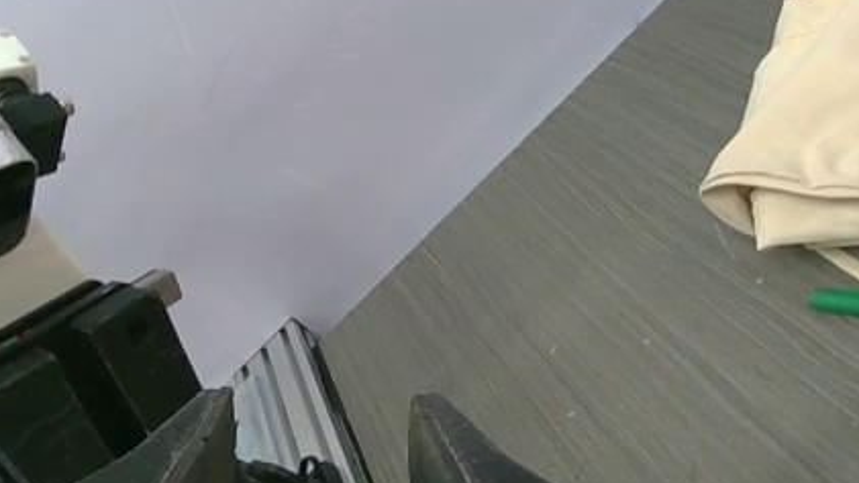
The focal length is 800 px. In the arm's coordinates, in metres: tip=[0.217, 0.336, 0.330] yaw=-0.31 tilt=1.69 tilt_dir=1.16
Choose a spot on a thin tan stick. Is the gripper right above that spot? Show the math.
Thin tan stick: pixel (857, 272)
Spot straight below the gripper: below the image
Error right in the image ≈ 0.107 m
Error up in the image ≈ 0.230 m
Image right, in the arm's axes = (cos(yaw), sin(yaw)) = (cos(-0.31), sin(-0.31)) = (0.952, -0.305)
Image up, in the arm's axes = (-sin(yaw), cos(yaw)) = (0.305, 0.952)
Move = error right · image right + error up · image up = 0.107 · (0.952, -0.305) + 0.230 · (0.305, 0.952) = (0.172, 0.186) m
New position = tip + move = (0.217, 0.336) + (0.172, 0.186) = (0.389, 0.522) m
Distance to move = √(0.172² + 0.186²) = 0.253 m
Lined up (within 0.02 m)? 0.253 ≥ 0.02, so no
